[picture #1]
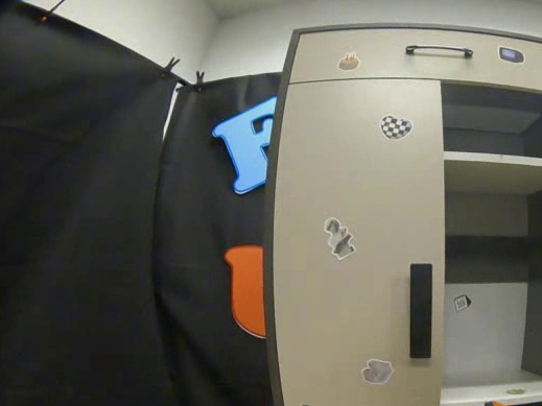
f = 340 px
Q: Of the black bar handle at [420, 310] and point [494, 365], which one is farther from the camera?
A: point [494, 365]
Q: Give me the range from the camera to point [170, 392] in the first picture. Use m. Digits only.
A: 0.856
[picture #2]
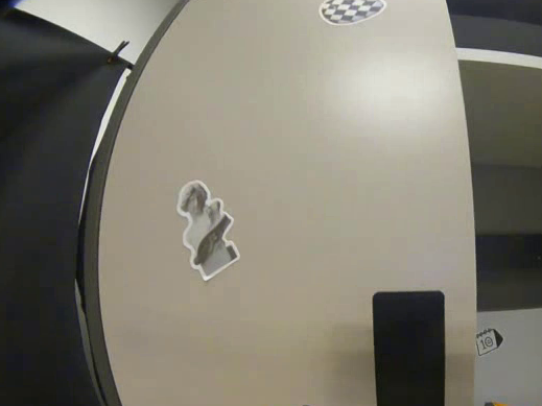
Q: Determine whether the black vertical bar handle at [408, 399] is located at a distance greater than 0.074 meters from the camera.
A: Yes.
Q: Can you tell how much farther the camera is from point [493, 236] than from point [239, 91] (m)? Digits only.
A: 0.140
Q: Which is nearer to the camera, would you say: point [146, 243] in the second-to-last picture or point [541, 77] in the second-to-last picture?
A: point [541, 77] in the second-to-last picture
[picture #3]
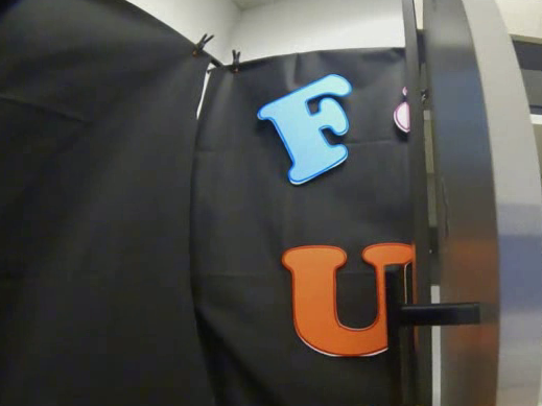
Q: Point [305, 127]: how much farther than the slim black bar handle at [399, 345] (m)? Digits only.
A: 0.725
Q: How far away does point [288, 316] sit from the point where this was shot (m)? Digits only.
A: 0.725
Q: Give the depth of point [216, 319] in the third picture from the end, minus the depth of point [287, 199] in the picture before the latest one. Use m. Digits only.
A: 0.743
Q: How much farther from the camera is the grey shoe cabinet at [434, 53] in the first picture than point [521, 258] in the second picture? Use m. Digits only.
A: 0.137
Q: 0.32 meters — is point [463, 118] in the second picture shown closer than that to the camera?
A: Yes.
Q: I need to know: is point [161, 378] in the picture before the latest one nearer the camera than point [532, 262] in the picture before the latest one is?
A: Yes.
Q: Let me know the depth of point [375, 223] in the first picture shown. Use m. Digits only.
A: 0.444
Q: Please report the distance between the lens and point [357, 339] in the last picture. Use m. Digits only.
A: 0.664
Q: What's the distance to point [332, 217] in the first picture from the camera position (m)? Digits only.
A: 0.464
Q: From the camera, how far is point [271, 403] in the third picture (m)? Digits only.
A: 0.697
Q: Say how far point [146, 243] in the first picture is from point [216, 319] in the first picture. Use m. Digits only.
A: 0.326
